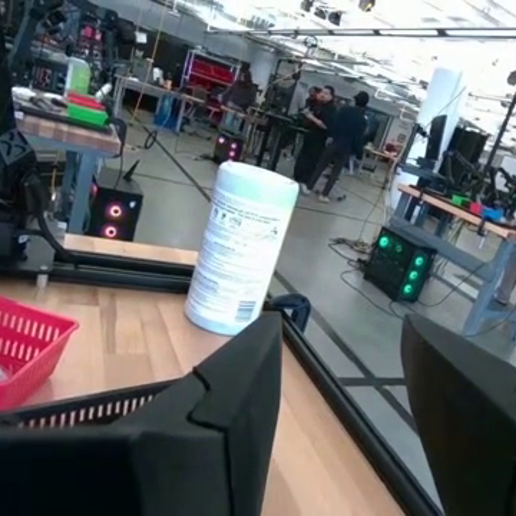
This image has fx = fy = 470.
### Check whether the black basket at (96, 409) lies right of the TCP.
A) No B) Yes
A) No

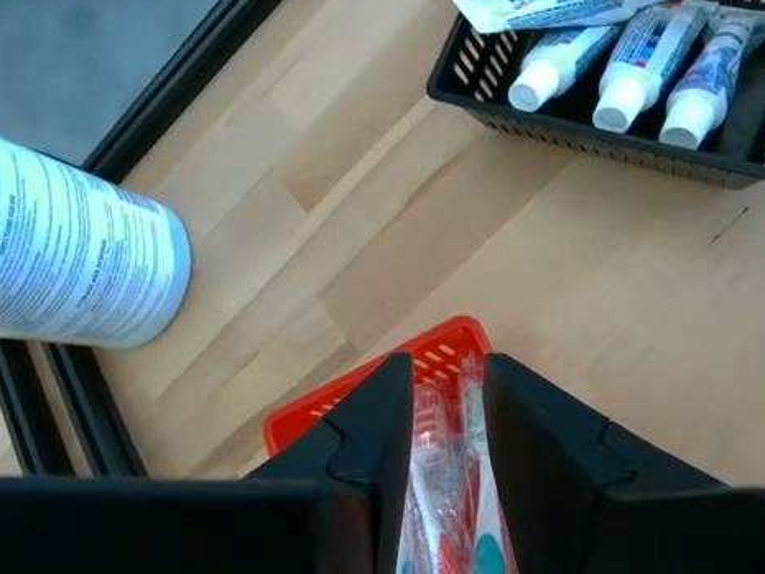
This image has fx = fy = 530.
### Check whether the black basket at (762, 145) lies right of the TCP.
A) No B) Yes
B) Yes

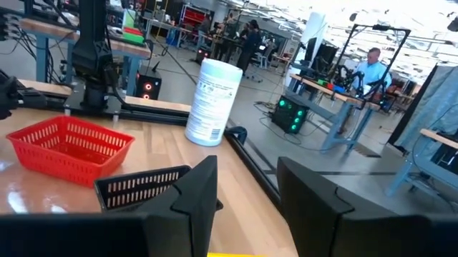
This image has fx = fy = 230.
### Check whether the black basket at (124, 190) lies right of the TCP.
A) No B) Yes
A) No

